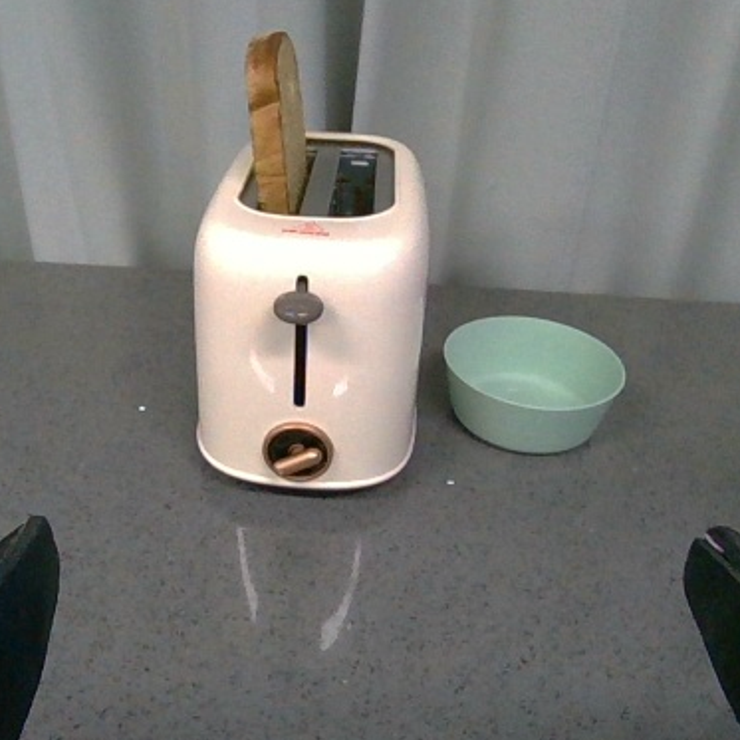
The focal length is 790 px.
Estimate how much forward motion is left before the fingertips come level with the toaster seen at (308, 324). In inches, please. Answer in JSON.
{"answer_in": 11.2}

